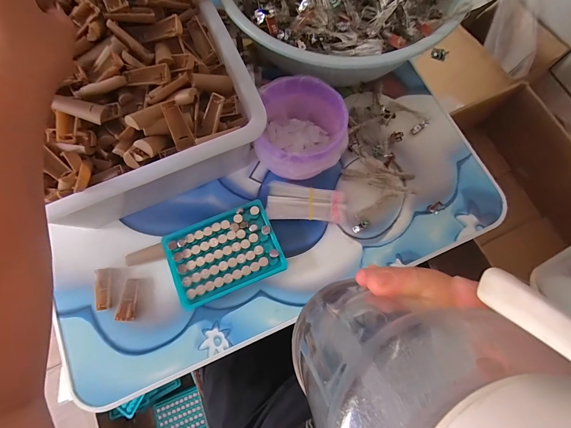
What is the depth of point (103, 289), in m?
0.36
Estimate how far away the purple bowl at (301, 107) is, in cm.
36.9
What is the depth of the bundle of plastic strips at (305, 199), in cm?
39.1
